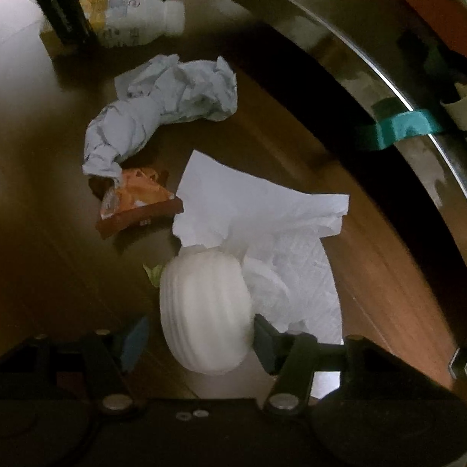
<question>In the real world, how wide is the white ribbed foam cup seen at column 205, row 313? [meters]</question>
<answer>~0.045 m</answer>
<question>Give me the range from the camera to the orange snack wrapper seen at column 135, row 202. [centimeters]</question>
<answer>~16.2 cm</answer>
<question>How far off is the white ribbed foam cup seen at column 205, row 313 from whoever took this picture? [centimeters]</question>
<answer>~12.5 cm</answer>
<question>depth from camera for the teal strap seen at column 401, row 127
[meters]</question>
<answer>~0.123 m</answer>
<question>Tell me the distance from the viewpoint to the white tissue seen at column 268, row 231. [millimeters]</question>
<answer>~192 mm</answer>
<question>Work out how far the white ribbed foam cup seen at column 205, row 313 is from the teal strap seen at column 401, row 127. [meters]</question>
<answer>~0.153 m</answer>
